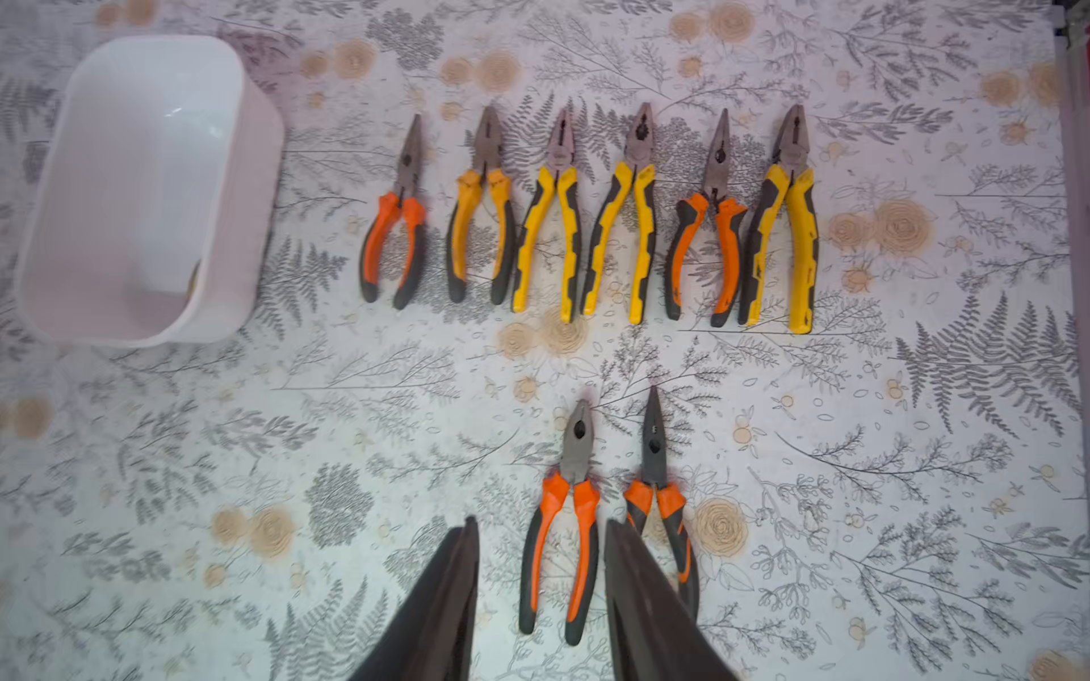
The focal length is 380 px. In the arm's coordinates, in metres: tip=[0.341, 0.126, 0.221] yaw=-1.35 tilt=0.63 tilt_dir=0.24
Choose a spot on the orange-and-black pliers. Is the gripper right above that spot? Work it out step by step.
Orange-and-black pliers: pixel (573, 471)
Going straight down, the gripper lands at: (543, 450)
Gap right in the image ~ 0.024 m
Gap up in the image ~ -0.013 m
Image right, in the arm's axes = (cos(yaw), sin(yaw)) = (cos(-1.35), sin(-1.35)) = (0.219, -0.976)
Image up, in the arm's axes = (-sin(yaw), cos(yaw)) = (0.976, 0.219)
Move = gap right * image right + gap up * image up = 0.024 * (0.219, -0.976) + (-0.013) * (0.976, 0.219) = (-0.007, -0.026) m
Target = tip + move = (0.341, 0.126) + (-0.007, -0.026) = (0.334, 0.100) m
Length of the move = sqrt((-0.007)**2 + (-0.026)**2) = 0.027 m
Lined up (within 0.02 m)? 0.027 >= 0.02, so no
